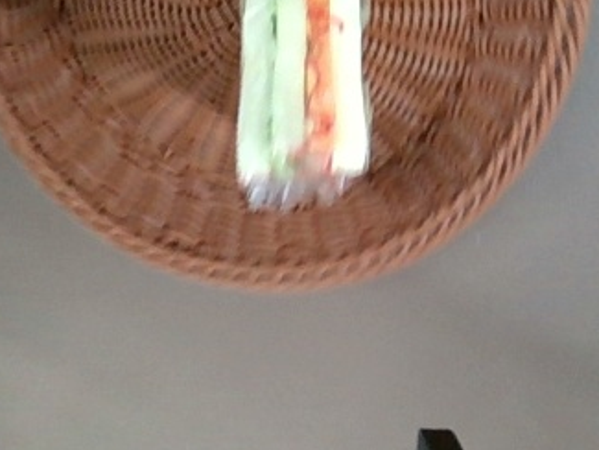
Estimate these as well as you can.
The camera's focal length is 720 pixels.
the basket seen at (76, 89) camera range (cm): 38.9
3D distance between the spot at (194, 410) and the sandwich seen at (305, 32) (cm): 32.1
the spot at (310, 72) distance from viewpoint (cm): 28.6
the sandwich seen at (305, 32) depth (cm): 28.9
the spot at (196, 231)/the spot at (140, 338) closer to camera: spot at (196, 231)
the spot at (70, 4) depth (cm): 37.3
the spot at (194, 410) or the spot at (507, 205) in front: spot at (507, 205)
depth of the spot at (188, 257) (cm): 39.2
